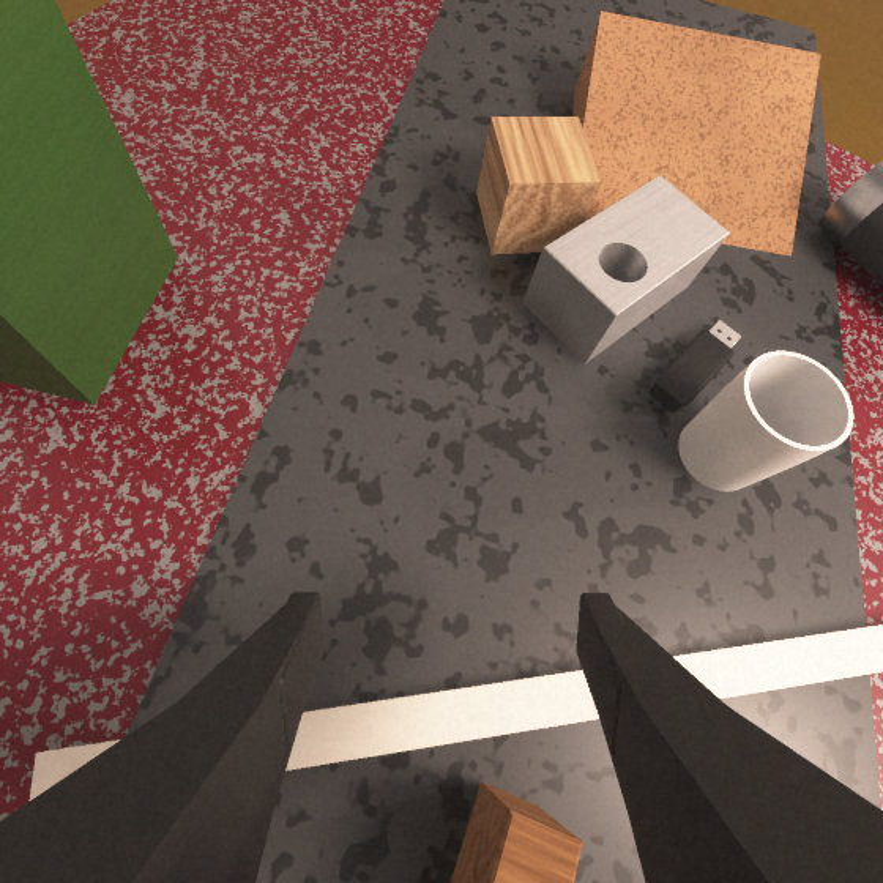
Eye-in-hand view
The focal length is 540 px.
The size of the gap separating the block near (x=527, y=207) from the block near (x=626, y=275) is 0.008 metres.
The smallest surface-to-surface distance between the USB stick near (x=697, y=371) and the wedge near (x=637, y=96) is 0.054 metres.
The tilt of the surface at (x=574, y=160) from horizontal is 0°.
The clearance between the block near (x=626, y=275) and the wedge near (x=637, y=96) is 0.004 metres.
